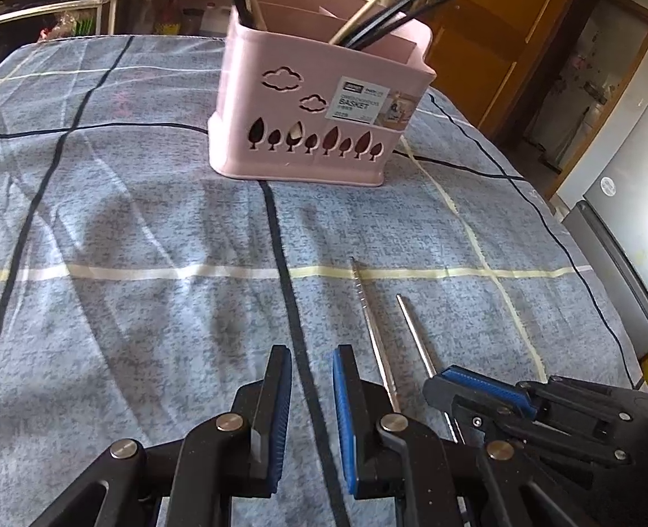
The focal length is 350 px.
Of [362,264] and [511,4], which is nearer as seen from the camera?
[362,264]

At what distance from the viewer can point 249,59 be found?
7.14 inches

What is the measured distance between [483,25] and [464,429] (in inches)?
66.76

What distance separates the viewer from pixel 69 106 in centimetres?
23.7

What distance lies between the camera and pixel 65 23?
728 mm

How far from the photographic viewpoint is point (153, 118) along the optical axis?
0.845 ft

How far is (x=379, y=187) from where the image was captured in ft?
0.97

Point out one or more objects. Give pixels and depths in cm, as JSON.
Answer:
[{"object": "pink utensil basket", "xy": [319, 112], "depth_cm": 22.6}, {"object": "blue checked tablecloth", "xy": [93, 221], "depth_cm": 17.3}, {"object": "wooden door", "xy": [499, 11], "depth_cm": 112.7}]

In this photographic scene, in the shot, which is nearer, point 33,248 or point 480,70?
point 33,248

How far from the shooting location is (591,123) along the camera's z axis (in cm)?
273.2

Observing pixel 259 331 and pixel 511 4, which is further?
pixel 511 4

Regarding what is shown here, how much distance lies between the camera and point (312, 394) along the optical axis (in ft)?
0.52

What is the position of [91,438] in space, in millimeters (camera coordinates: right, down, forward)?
(-96, 73, 107)

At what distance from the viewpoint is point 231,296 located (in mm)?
177

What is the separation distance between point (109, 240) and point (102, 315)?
49 millimetres

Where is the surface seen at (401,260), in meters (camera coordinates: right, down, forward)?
(0.054, -0.002, 0.238)

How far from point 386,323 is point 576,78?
388.8 cm

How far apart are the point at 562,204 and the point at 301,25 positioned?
2.92 metres
